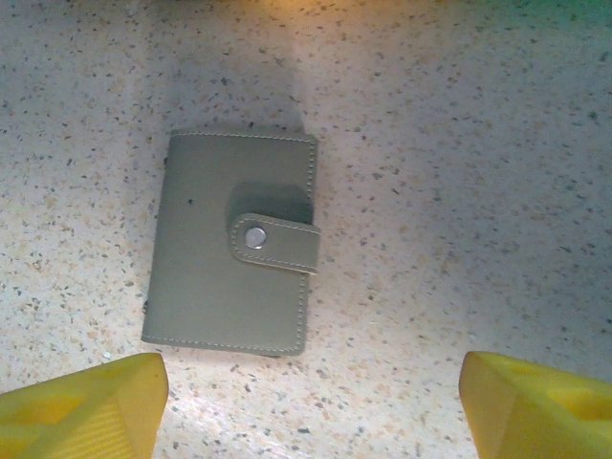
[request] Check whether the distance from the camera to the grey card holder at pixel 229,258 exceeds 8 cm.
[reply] Yes
